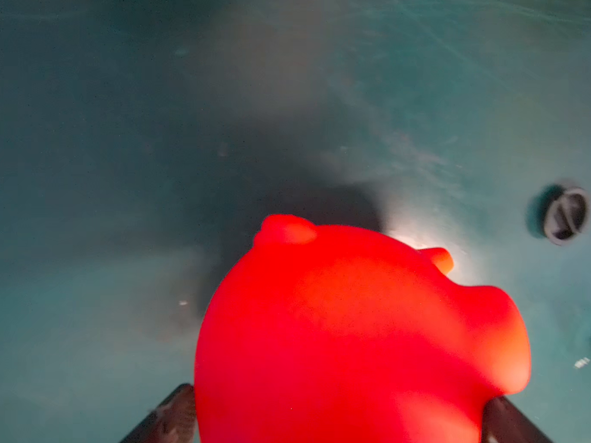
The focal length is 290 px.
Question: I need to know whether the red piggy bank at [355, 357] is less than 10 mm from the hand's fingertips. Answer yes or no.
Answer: no

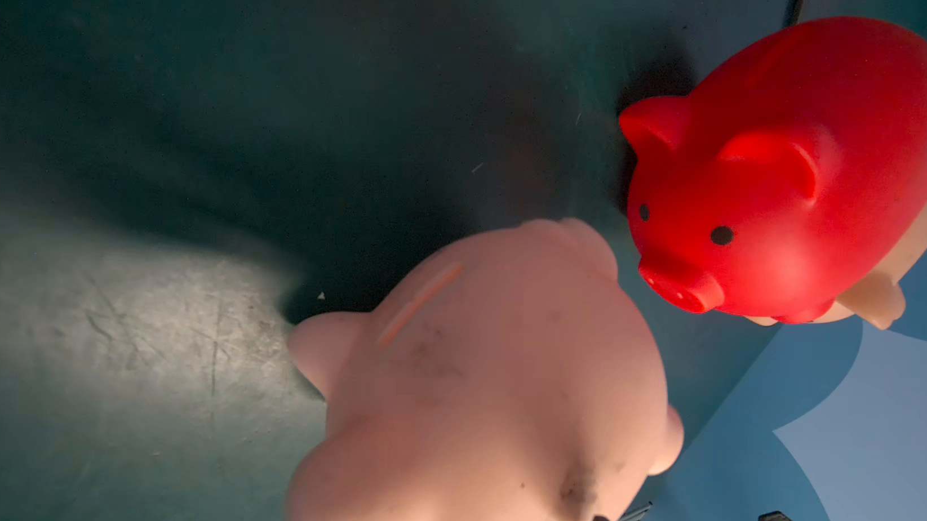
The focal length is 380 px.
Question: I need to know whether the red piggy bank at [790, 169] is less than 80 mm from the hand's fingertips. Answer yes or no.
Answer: no

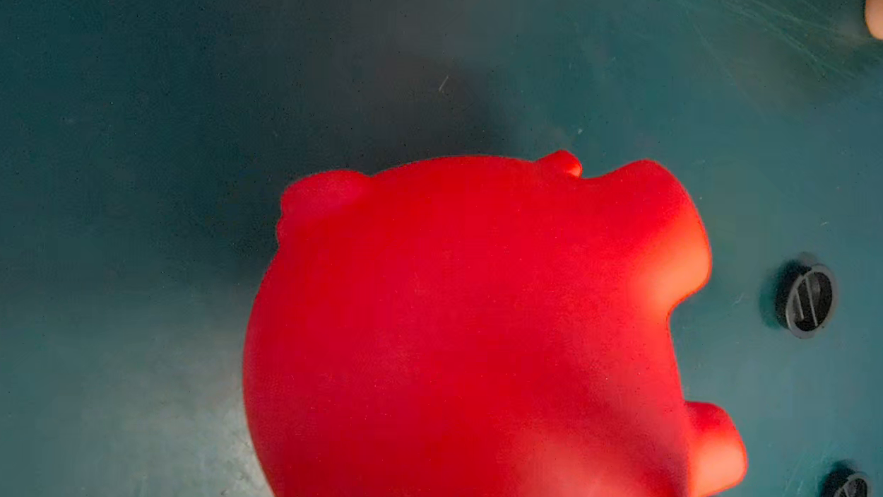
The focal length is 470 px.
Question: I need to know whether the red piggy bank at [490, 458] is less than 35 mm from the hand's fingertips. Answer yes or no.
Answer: yes

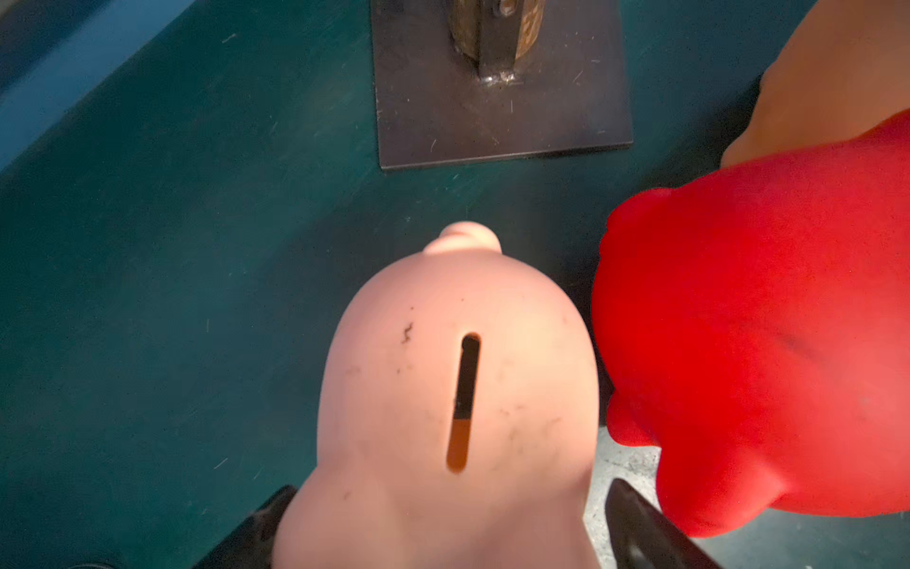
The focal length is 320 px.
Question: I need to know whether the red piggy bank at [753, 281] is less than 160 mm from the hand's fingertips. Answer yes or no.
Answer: yes

